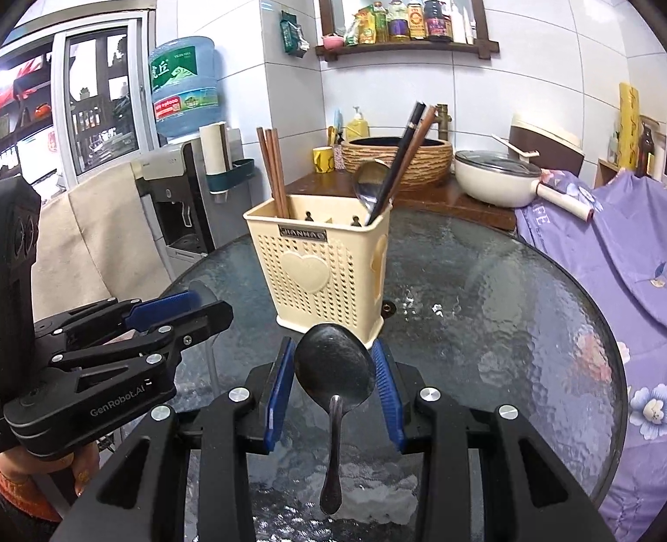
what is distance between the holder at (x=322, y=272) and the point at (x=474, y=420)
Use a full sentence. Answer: As the crow flies, the holder at (x=322, y=272) to the point at (x=474, y=420) is 20.8 centimetres.
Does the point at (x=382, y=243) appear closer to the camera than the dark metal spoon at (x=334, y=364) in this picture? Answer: No.
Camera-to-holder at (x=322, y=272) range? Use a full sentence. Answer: The range from the camera to the holder at (x=322, y=272) is 26.1 centimetres.
